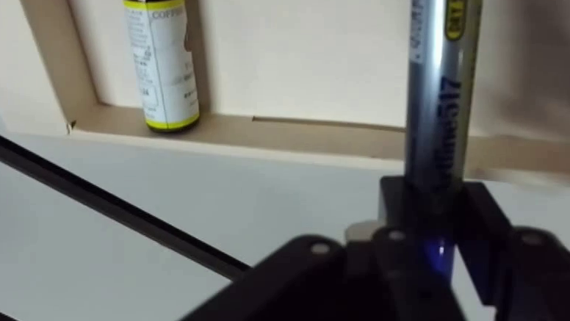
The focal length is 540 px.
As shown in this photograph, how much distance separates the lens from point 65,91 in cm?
25.7

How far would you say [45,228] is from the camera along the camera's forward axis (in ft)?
1.150

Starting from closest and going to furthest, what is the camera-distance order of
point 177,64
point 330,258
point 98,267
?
point 330,258
point 177,64
point 98,267

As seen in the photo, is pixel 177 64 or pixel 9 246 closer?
pixel 177 64

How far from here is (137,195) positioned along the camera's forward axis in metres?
0.313

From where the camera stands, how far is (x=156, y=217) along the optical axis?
1.057 ft

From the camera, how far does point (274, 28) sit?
0.229 metres

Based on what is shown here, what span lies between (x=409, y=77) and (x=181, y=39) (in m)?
0.113

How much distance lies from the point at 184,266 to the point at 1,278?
5.83 inches

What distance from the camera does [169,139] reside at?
24.8cm

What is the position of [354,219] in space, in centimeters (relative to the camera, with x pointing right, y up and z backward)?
(3.6, -3.1, -28.0)

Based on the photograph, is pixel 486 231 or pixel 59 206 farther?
pixel 59 206

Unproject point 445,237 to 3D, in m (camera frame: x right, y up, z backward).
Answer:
(0.050, -0.024, -0.163)

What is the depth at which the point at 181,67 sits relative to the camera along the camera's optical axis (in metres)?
0.233

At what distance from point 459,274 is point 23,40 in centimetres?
23.5

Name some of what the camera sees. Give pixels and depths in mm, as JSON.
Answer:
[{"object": "silver marker", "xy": [443, 56], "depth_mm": 140}]

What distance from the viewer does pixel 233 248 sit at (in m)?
0.317
